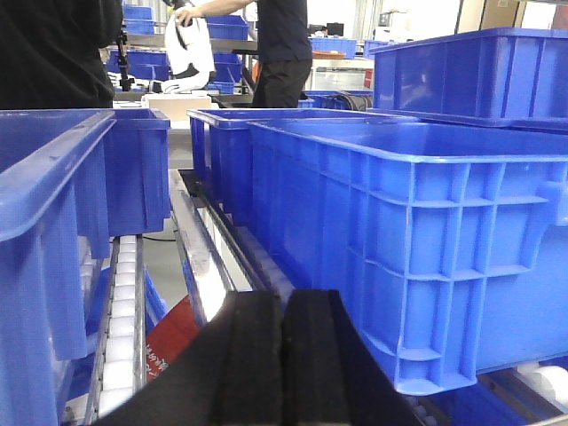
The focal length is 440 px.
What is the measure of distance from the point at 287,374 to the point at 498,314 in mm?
303

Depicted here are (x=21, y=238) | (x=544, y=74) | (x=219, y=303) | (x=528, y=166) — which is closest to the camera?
(x=21, y=238)

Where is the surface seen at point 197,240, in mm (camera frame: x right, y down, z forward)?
(-102, 65, 601)

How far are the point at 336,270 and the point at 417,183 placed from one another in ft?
0.439

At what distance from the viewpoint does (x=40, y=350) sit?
217 mm

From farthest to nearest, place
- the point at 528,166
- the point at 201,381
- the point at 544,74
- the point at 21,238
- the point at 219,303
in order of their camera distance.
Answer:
the point at 544,74 → the point at 219,303 → the point at 528,166 → the point at 21,238 → the point at 201,381

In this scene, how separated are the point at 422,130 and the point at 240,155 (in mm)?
339

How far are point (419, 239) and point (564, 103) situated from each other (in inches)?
24.09

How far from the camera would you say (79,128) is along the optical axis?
1.268 feet

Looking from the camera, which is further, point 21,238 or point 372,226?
point 372,226

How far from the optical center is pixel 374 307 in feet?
1.078

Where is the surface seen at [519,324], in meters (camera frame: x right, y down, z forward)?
(0.191, 0.102, 0.342)

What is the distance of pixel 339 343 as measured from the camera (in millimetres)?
90

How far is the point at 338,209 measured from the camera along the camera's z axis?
0.373 metres

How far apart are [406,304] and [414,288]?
0.041 feet

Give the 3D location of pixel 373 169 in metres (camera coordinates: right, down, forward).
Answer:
(0.072, -0.017, 0.313)

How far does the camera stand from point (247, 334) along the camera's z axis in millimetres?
92

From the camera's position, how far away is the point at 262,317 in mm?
97

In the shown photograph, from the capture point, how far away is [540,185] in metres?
0.299

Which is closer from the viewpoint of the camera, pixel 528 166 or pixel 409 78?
pixel 528 166

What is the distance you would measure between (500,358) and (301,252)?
20.7 centimetres

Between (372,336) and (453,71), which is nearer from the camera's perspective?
(372,336)

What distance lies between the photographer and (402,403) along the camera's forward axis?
0.074m
